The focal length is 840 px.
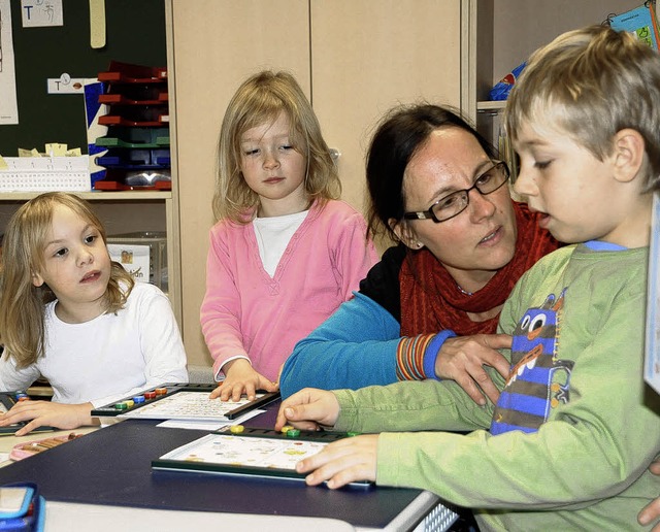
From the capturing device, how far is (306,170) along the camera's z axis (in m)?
2.14

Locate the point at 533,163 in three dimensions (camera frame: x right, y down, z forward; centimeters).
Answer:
(23, -12, 97)

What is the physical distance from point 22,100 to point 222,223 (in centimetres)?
170

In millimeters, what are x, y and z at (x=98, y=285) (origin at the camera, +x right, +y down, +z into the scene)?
(-521, 43, 1894)

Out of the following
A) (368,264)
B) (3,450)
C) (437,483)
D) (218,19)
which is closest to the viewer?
(437,483)

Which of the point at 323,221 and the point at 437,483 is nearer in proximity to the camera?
the point at 437,483

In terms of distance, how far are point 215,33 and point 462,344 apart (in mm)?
1931

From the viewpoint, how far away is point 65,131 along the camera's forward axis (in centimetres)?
343

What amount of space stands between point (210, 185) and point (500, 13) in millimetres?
1174

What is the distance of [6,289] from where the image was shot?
1.95 m

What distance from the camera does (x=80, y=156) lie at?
10.5 feet

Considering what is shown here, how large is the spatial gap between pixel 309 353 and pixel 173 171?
64.2 inches

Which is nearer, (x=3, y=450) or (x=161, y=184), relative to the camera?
(x=3, y=450)

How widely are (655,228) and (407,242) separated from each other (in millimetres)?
956

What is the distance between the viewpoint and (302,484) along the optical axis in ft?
3.09

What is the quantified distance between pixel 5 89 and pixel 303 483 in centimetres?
303

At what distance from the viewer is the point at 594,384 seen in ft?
2.85

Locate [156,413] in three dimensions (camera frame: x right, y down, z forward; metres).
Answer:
(-0.27, 0.23, 1.28)

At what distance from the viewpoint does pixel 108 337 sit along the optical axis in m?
1.90

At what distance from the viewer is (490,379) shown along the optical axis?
1.21 metres

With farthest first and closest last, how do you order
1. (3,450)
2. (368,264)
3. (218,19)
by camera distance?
1. (218,19)
2. (368,264)
3. (3,450)

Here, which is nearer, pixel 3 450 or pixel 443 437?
pixel 443 437

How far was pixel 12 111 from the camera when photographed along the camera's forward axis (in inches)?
137
